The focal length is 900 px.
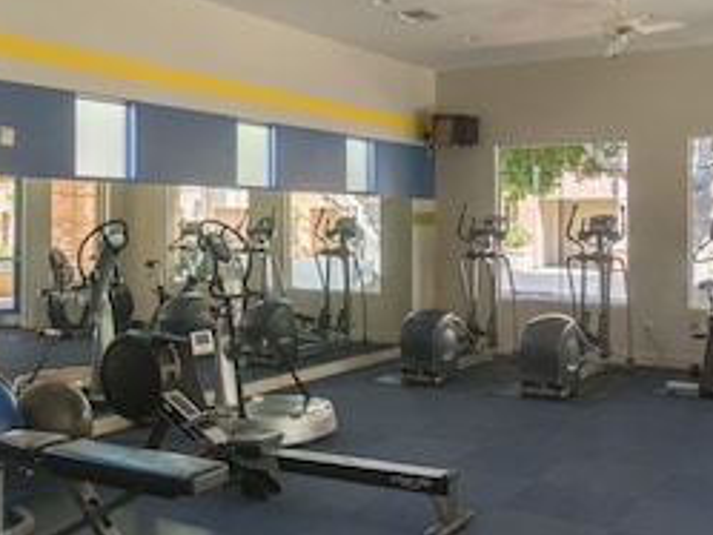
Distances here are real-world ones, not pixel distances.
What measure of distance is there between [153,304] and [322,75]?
3.07 meters

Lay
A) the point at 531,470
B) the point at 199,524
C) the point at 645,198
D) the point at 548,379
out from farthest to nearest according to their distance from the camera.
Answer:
the point at 645,198 > the point at 548,379 > the point at 531,470 > the point at 199,524

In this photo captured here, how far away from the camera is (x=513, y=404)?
285 inches

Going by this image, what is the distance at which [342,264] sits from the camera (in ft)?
30.3

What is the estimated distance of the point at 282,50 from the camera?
26.1 ft

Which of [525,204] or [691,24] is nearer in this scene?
[691,24]

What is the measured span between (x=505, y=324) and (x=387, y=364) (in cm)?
163

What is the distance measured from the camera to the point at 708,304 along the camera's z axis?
28.4 ft

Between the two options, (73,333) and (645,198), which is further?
(645,198)

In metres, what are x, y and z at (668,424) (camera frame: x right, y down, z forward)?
(2.23, 1.13, 6.63)

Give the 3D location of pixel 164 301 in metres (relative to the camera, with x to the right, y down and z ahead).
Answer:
(-1.38, 0.24, 6.35)

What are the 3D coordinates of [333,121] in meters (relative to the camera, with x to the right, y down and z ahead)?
(-0.24, -1.42, 8.62)

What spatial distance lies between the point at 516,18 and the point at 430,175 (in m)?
2.97

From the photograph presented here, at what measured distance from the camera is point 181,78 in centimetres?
677

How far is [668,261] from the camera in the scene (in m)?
9.04

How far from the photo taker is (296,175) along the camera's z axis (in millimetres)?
8134

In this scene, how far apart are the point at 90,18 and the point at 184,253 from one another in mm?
1874

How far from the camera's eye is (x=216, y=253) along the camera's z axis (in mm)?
5849

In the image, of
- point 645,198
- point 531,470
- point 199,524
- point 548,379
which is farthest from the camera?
point 645,198

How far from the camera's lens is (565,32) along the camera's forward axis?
821 cm

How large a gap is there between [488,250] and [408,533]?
207 inches

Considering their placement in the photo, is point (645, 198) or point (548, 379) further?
point (645, 198)

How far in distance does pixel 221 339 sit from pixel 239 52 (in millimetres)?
2698
